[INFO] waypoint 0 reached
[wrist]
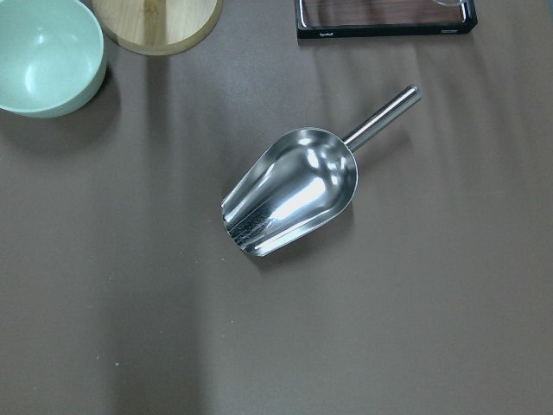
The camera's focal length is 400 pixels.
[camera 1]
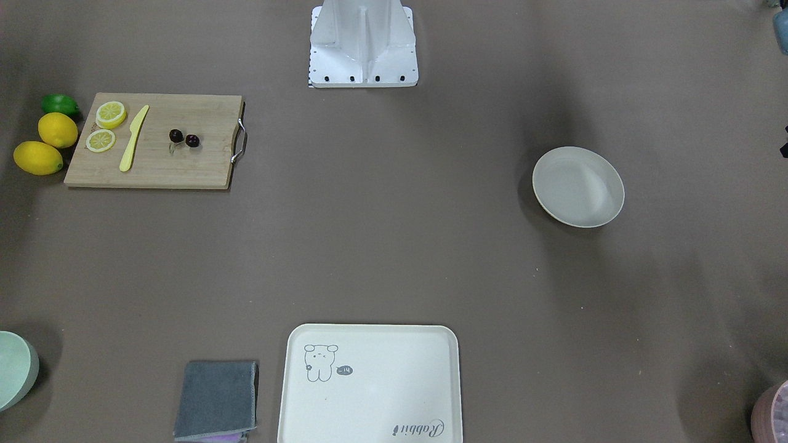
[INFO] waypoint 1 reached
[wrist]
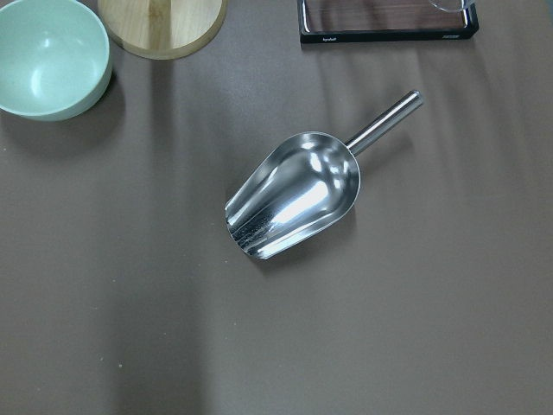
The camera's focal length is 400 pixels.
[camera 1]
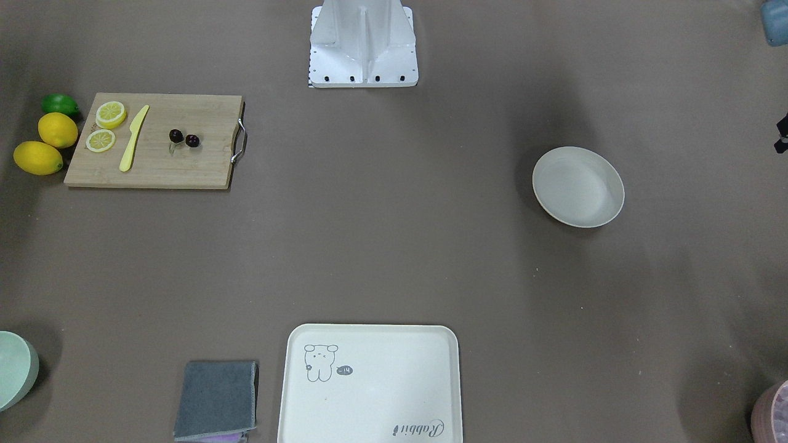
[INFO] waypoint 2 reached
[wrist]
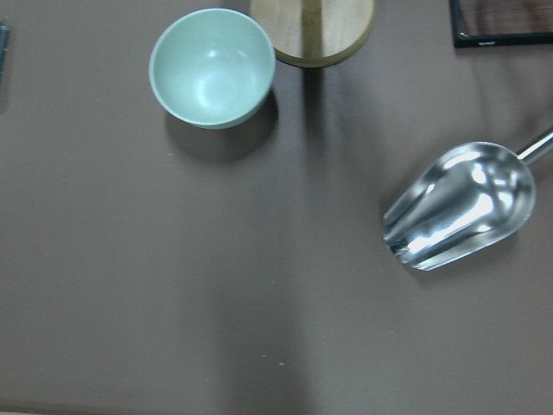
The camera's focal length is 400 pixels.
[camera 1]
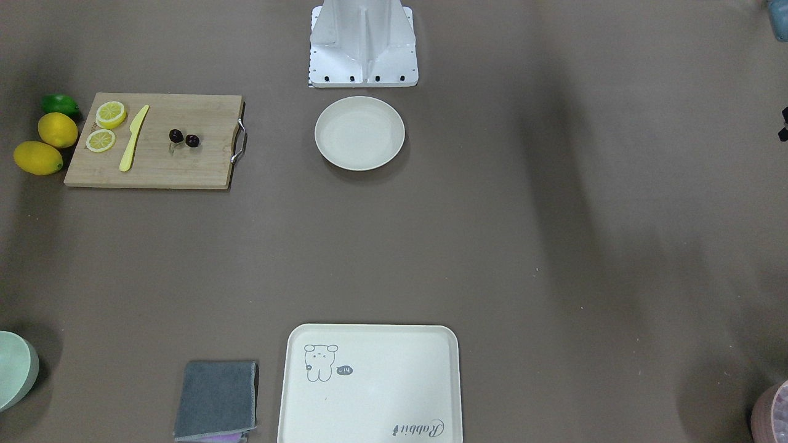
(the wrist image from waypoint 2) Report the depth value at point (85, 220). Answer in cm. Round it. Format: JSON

{"estimate_cm": 46}

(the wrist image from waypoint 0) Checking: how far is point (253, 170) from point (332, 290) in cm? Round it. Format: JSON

{"estimate_cm": 15}

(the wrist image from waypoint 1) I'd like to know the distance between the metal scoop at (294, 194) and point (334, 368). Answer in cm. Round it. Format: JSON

{"estimate_cm": 18}

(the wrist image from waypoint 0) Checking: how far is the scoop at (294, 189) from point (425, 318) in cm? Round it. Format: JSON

{"estimate_cm": 19}

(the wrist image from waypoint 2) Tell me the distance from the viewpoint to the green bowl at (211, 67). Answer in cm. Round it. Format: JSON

{"estimate_cm": 47}

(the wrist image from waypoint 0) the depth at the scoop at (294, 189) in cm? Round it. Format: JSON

{"estimate_cm": 41}

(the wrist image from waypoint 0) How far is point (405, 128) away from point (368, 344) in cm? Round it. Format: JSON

{"estimate_cm": 24}

